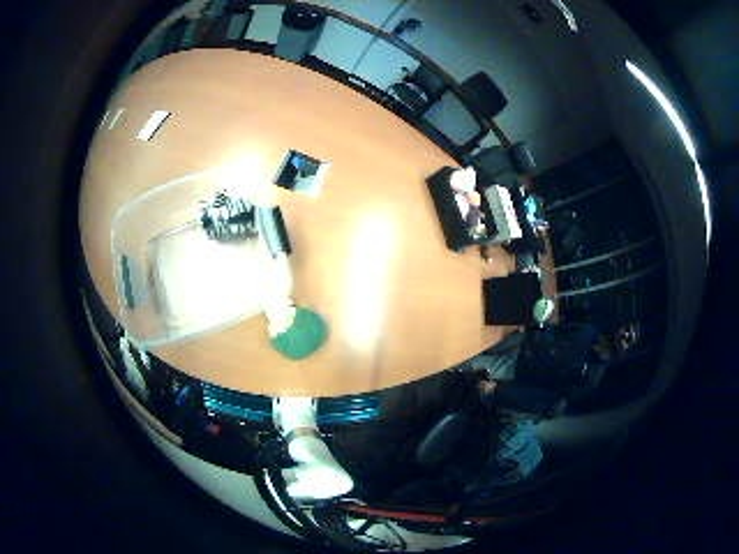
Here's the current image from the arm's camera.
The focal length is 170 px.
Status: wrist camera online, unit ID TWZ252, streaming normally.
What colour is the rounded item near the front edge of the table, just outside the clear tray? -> It is green.
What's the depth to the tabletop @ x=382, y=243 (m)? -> About 0.611 m from the camera.
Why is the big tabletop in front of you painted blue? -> It isn't blue; it's orange-brown.
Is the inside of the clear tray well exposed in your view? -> No, much of it is washed out by glare.
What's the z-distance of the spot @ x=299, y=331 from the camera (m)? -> It's about 0.322 m away.
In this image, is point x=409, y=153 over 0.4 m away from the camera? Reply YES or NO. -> YES
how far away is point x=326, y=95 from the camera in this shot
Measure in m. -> That's 0.652 m.
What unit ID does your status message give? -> The unit ID is TWZ252.
